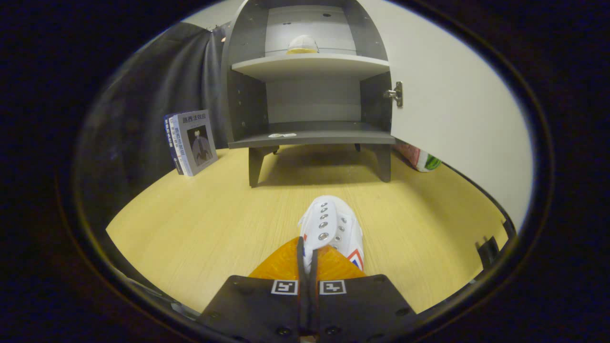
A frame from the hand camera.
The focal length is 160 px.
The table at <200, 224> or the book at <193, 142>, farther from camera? the book
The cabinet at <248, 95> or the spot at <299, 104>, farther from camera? the spot at <299, 104>
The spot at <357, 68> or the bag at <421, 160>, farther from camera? the bag at <421, 160>
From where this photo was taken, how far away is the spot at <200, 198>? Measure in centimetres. 31.3 centimetres
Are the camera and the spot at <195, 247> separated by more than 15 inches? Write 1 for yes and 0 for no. 0
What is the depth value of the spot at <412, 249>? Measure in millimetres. 172 millimetres
